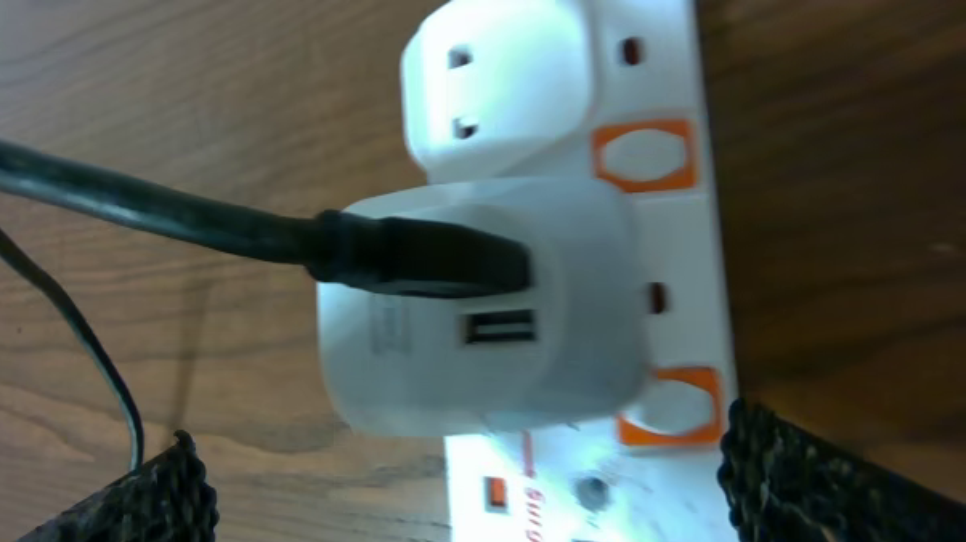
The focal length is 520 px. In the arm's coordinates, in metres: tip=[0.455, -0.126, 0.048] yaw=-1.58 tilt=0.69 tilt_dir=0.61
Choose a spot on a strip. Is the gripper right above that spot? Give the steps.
Strip: pixel (469, 513)
Where the gripper would land: (505, 447)
Offset right in the image ~ -0.010 m
Offset up in the image ~ -0.017 m
Image right, in the arm's axes = (cos(yaw), sin(yaw)) = (cos(-1.58), sin(-1.58)) = (-0.009, -1.000)
Image up, in the arm's axes = (-sin(yaw), cos(yaw)) = (1.000, -0.009)
Move = offset right * image right + offset up * image up = -0.010 * (-0.009, -1.000) + (-0.017) * (1.000, -0.009) = (-0.017, 0.010) m
Goal = tip + move = (0.455, -0.126) + (-0.017, 0.010) = (0.438, -0.116) m
Length of the move = sqrt((-0.017)**2 + 0.010**2) = 0.01972 m
Lined up (within 0.02 m)? 0.01972 < 0.02, so yes
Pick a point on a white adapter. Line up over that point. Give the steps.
White adapter: pixel (485, 327)
Where the gripper would land: (505, 447)
Offset right in the image ~ 0.010 m (measured in the arm's xy plane; from this camera angle, the point appears left of the landing spot)
Offset up in the image ~ 0.027 m
Image right, in the arm's axes = (cos(yaw), sin(yaw)) = (cos(-1.58), sin(-1.58)) = (-0.009, -1.000)
Image up, in the arm's axes = (-sin(yaw), cos(yaw)) = (1.000, -0.009)
Move = offset right * image right + offset up * image up = 0.010 * (-0.009, -1.000) + 0.027 * (1.000, -0.009) = (0.027, -0.010) m
Goal = tip + move = (0.455, -0.126) + (0.027, -0.010) = (0.482, -0.136) m
Length of the move = sqrt(0.027**2 + (-0.010)**2) = 0.029 m
Lined up before moving (within 0.02 m)? 0.029 >= 0.02, so no
